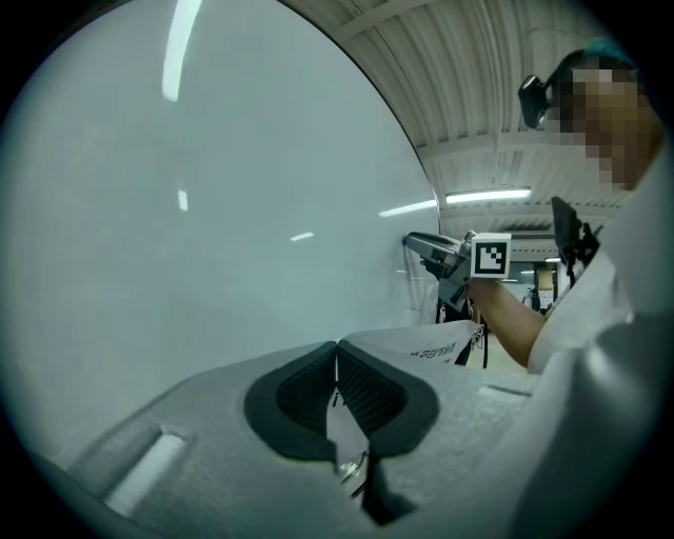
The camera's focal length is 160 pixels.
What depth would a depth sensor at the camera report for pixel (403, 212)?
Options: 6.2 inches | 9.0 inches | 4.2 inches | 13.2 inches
13.2 inches
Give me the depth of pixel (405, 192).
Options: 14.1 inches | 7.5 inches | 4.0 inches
14.1 inches
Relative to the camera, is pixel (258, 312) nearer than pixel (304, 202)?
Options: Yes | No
Yes
